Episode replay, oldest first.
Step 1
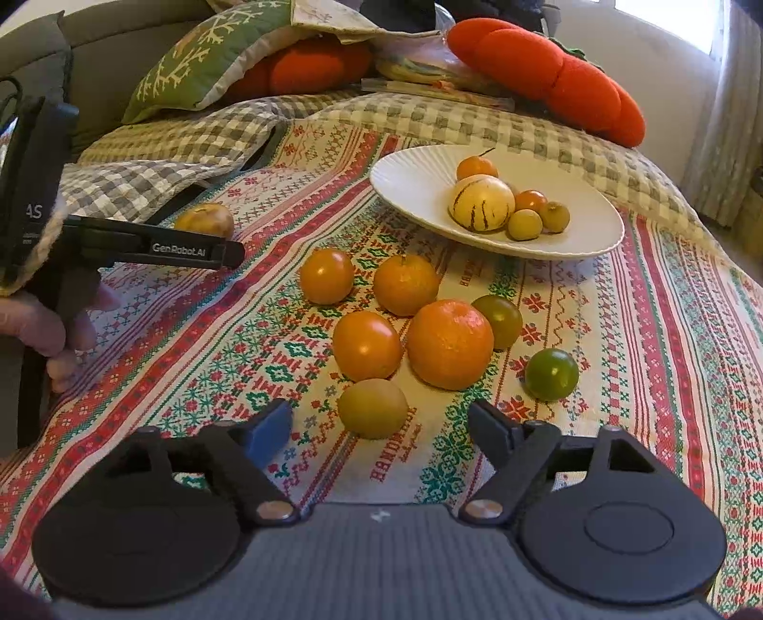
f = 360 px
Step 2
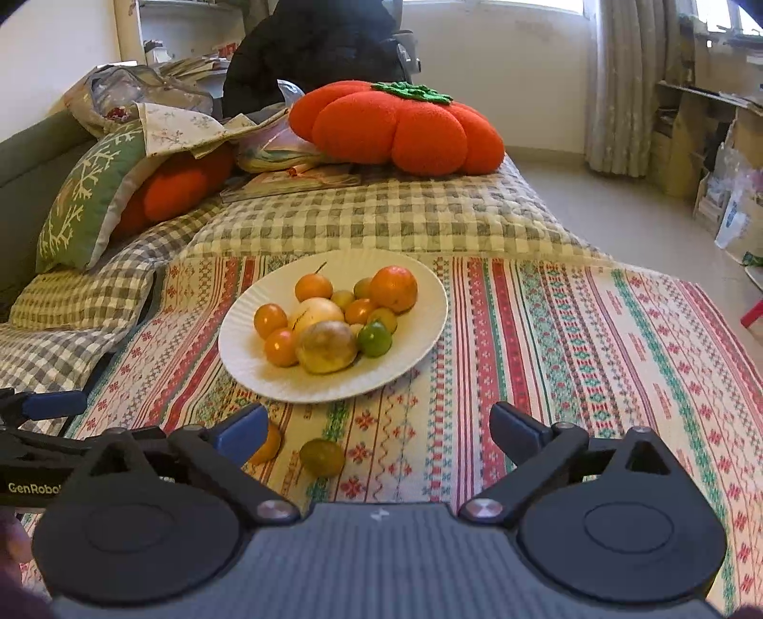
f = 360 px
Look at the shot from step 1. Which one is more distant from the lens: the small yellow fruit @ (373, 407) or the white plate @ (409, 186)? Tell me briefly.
Looks like the white plate.

